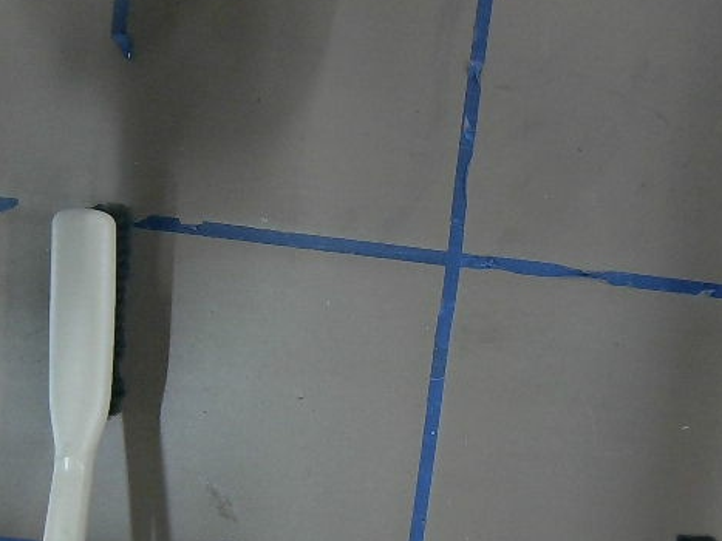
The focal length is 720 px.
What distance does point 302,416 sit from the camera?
1.651ft

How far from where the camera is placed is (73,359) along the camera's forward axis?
45.8cm

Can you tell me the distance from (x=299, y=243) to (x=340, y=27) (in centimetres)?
14.9

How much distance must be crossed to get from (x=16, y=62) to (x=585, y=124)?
38.8cm

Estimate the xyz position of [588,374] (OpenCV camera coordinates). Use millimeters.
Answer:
(159, 73, 495)

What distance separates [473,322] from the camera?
0.497m

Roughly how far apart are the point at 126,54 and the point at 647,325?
402 mm

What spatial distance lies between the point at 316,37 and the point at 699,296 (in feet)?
1.044

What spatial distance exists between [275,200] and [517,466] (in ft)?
0.824

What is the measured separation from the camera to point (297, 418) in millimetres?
504

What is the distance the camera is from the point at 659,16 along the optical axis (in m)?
0.485

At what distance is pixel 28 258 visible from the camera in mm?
506

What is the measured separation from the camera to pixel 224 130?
499mm

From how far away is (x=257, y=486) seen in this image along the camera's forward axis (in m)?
0.506

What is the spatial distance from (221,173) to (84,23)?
0.442 ft

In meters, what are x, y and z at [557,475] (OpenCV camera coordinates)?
(0.139, 0.145, 0.498)

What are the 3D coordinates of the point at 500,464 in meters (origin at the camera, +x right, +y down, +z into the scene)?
(0.098, 0.137, 0.499)

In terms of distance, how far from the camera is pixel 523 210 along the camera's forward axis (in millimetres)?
493
